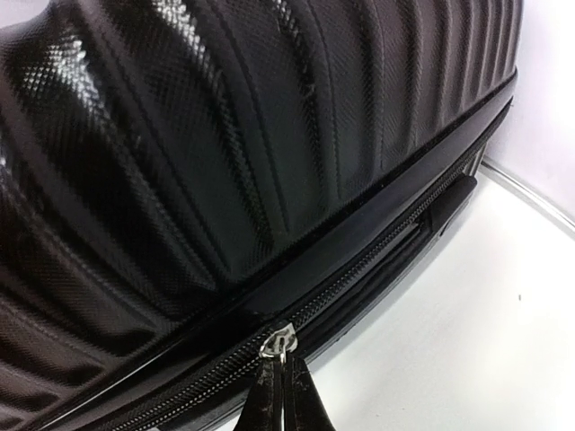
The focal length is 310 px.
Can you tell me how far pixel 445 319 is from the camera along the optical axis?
0.19m

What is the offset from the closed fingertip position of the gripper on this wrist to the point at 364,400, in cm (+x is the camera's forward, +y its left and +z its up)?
(7.4, -5.2, -6.6)

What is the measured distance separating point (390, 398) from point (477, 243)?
0.475ft

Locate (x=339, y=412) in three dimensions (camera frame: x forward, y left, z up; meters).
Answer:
(0.166, -0.037, -0.124)

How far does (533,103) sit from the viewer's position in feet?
0.72

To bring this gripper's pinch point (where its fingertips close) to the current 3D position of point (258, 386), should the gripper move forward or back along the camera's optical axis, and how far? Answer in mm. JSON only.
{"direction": "back", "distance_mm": 19}

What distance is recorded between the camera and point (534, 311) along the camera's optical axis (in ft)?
0.57

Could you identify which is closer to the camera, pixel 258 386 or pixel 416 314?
pixel 258 386

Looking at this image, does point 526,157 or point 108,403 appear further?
point 526,157

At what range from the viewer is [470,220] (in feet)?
0.78

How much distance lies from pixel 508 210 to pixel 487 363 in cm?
14.8

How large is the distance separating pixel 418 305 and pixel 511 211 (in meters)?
0.14

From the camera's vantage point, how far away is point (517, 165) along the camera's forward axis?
270 millimetres

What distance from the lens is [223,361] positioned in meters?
0.09

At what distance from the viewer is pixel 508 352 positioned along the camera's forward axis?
0.534 ft

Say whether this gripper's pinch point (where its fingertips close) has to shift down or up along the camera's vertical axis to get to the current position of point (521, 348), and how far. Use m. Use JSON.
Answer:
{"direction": "down", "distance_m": 0.044}

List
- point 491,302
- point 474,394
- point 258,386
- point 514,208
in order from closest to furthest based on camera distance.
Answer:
1. point 258,386
2. point 474,394
3. point 491,302
4. point 514,208

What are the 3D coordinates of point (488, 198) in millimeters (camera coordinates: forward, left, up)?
(249, -197, 17)

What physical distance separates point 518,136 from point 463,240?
14.7 centimetres

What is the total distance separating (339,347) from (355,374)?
0.88 inches

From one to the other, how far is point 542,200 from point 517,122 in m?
0.09

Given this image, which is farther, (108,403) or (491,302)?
(491,302)

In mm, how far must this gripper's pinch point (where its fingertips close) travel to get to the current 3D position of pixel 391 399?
119

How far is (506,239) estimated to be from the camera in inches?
8.62

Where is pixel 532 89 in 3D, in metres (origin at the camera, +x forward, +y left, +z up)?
(0.213, -0.243, 0.123)

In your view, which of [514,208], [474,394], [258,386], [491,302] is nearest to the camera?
[258,386]

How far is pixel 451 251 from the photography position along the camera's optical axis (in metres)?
0.22
